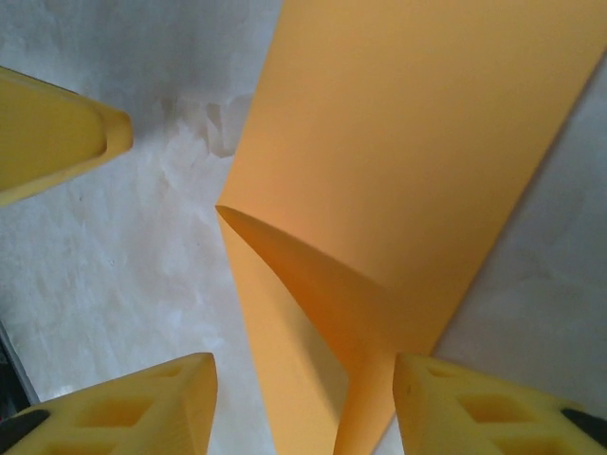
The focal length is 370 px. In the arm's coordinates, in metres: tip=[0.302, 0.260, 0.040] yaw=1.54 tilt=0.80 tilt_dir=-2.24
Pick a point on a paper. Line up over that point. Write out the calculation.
Paper: pixel (405, 118)
Going straight down, the gripper lands at: (365, 344)
Error right in the image ≈ 0.014 m
Error up in the image ≈ 0.066 m
Image right, in the arm's axes = (cos(yaw), sin(yaw)) = (cos(1.54), sin(1.54)) = (0.031, 1.000)
Image up, in the arm's axes = (-sin(yaw), cos(yaw)) = (-1.000, 0.031)
Move = error right × image right + error up × image up = 0.014 × (0.031, 1.000) + 0.066 × (-1.000, 0.031) = (-0.066, 0.016) m
Goal = tip + move = (0.302, 0.260) + (-0.066, 0.016) = (0.236, 0.276) m
Distance to move = √((-0.066)² + 0.016²) = 0.068 m
Already lined up (within 0.02 m)? 0.068 ≥ 0.02, so no
